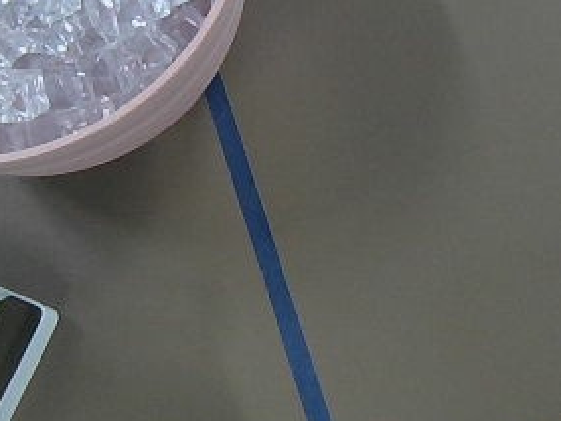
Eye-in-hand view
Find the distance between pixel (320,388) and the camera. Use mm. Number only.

405

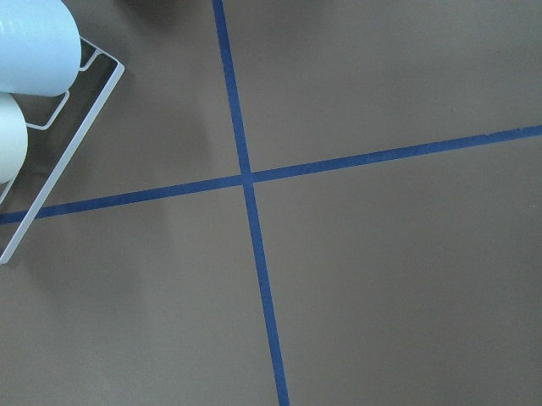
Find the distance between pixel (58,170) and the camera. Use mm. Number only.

376

